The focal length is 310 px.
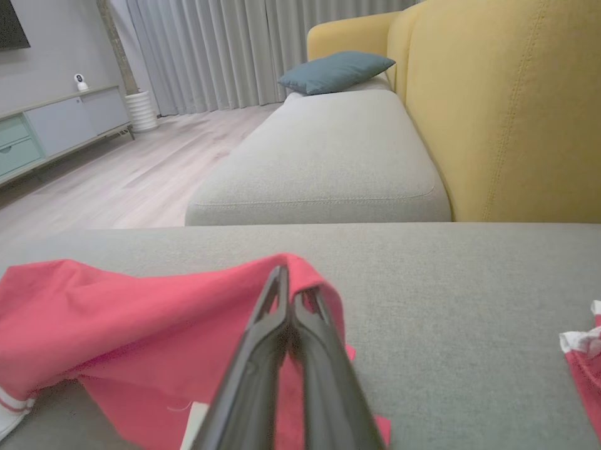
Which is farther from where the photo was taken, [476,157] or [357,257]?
[476,157]

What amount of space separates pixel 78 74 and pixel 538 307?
356.9 centimetres

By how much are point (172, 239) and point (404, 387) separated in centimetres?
38.2

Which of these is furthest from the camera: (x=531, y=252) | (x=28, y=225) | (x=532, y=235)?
(x=28, y=225)

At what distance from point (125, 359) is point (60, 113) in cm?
277.5

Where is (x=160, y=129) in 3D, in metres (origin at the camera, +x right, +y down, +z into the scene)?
(-1.476, -1.011, 3.265)

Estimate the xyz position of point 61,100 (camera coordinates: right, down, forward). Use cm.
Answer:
(-176.6, -92.5, 222.8)

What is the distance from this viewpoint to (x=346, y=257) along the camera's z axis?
35.8cm

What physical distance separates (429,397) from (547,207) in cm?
41.7

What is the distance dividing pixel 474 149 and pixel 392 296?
0.36 meters

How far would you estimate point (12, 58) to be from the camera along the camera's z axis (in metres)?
2.20

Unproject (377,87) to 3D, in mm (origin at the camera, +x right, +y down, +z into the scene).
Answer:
(386, -690, 1617)

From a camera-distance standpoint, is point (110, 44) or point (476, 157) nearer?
point (476, 157)

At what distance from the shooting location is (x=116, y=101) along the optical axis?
278.2cm

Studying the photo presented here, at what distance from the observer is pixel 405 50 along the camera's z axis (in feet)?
4.75

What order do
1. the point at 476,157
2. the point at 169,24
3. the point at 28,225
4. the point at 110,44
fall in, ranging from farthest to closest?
the point at 169,24 > the point at 110,44 > the point at 28,225 > the point at 476,157

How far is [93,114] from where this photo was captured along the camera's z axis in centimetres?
252.8

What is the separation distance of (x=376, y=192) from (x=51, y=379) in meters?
0.54

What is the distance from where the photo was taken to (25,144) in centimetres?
197.4

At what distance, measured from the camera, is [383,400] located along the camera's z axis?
20.7 centimetres

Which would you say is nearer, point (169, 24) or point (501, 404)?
point (501, 404)

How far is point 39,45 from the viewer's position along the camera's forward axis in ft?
7.88

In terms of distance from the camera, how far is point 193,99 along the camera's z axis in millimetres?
3830
